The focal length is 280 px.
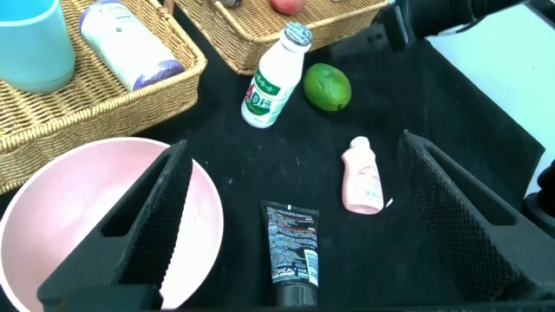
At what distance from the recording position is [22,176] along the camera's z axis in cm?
24.9

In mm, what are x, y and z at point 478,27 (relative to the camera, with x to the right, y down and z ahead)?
(476, -295, 640)

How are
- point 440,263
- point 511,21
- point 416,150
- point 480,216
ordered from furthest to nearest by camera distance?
point 511,21
point 440,263
point 416,150
point 480,216

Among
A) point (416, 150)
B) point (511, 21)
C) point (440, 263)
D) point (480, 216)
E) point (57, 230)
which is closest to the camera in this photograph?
point (480, 216)

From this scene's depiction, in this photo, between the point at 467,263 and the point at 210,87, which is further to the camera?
the point at 210,87

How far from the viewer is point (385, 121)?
48.4cm

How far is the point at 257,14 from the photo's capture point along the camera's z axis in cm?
49.8

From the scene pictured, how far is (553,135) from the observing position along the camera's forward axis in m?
0.64

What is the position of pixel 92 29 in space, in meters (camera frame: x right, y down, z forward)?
(-0.194, -0.135, 0.299)

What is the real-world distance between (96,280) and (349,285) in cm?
30.9

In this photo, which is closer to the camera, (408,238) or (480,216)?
(480,216)

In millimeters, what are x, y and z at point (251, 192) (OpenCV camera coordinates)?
(-24, 45, 332)

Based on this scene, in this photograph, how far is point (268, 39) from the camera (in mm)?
386

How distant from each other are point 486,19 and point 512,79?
14.9cm

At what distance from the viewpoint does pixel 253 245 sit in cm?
30.2

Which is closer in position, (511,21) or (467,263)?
(467,263)

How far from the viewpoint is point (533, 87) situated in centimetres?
62.4

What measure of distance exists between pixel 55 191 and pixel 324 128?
1.091 ft

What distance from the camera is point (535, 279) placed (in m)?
0.06

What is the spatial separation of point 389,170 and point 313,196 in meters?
0.15

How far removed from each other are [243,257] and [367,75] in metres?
0.41

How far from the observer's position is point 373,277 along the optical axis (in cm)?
33.0

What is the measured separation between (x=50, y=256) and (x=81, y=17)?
247 millimetres
